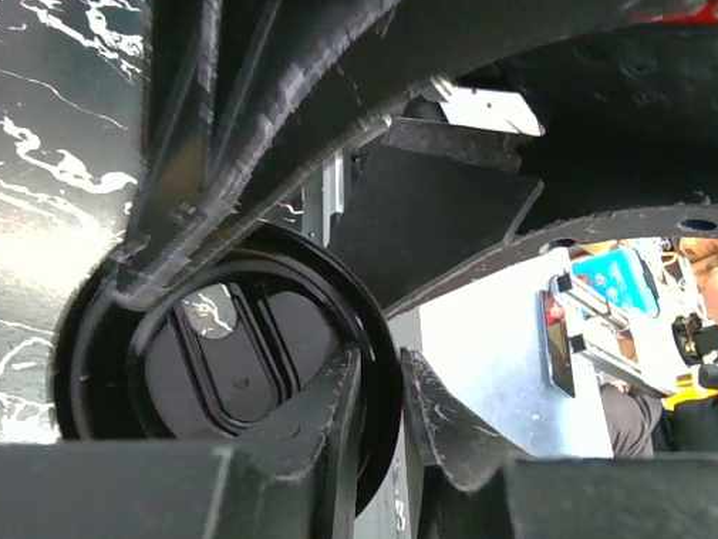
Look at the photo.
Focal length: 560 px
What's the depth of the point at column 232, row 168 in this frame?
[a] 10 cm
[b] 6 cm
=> [a] 10 cm
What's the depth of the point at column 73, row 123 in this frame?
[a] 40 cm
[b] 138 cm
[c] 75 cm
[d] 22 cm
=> [a] 40 cm
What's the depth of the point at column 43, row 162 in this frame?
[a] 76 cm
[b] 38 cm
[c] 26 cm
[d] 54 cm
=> [b] 38 cm
